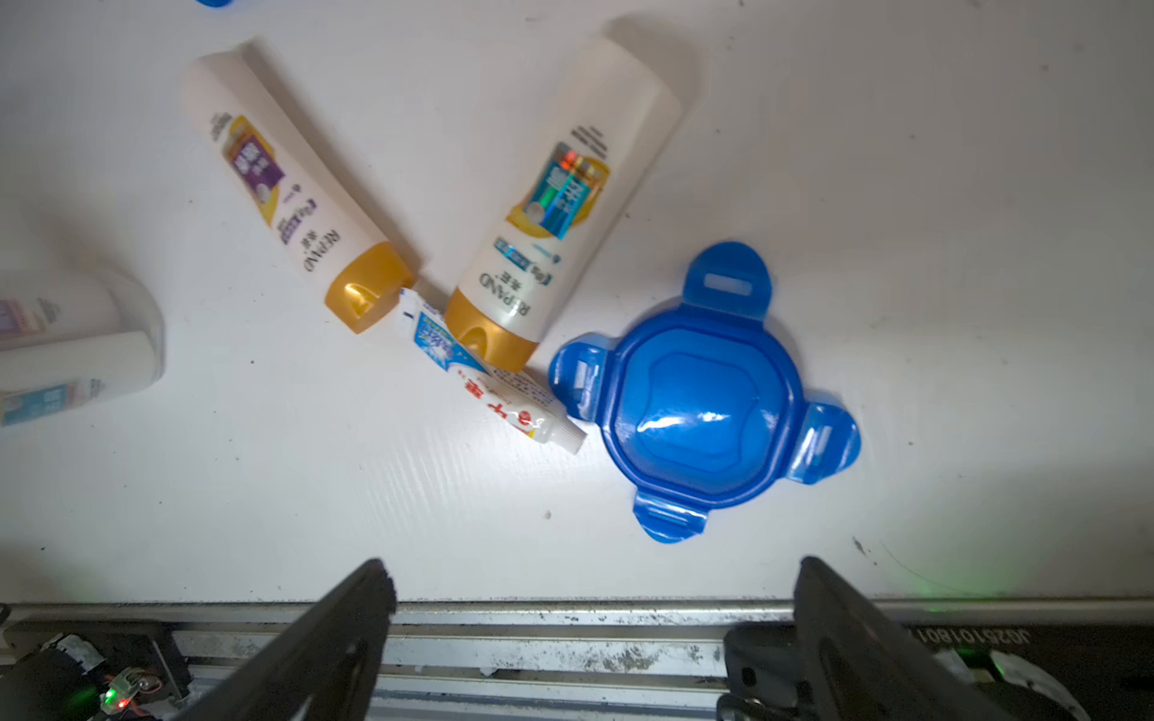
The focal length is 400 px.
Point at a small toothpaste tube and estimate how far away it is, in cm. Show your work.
Position in the image: (493, 382)
Edges: (409, 316), (580, 446)
Span in the image = sqrt((580 - 409)^2 + (446 - 316)^2) = 215 px
Actual span: about 10.1 cm
Distance from the camera = focal length * actual span / span in the image = 400 * 10.1 / 215 = 18.8 cm
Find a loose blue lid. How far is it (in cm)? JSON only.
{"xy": [705, 394], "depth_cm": 17.3}
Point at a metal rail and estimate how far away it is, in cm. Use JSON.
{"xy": [561, 630], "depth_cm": 22.4}
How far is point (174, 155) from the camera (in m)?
0.215
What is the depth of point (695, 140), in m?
0.161
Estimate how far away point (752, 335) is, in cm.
16.5
